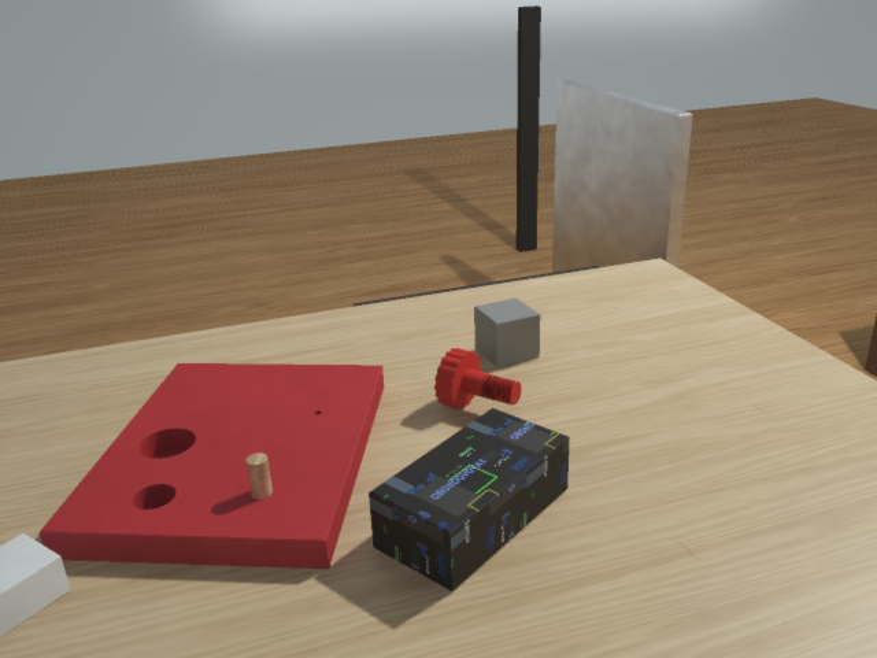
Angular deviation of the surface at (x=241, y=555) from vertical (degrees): 0
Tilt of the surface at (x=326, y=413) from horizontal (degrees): 1
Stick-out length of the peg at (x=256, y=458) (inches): 0.8
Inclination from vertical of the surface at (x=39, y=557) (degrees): 90
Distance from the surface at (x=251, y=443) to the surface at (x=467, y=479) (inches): 5.5
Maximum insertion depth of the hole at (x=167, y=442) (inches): 0.6
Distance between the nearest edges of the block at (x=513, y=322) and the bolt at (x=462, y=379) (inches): 1.5
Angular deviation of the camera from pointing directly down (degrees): 65
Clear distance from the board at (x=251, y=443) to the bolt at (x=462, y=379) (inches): 1.5
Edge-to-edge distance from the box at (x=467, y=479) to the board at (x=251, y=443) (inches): 0.8
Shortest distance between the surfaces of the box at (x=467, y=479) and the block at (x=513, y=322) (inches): 4.5
